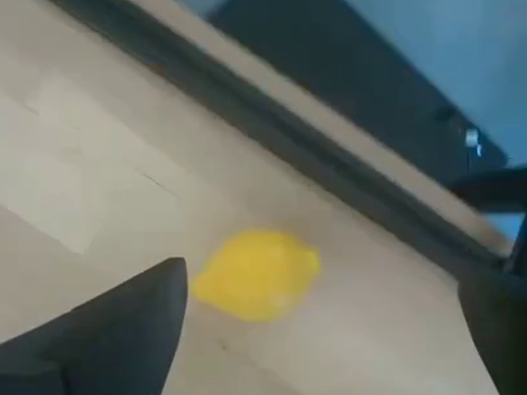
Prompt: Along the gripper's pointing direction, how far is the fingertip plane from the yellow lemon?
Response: About 0.104 m.

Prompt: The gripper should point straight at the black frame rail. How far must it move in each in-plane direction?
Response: Left by 0.003 m, up by 0.009 m.

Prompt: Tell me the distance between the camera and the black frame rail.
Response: About 0.220 m.

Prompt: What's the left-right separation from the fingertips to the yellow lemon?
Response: Left by 0.027 m.

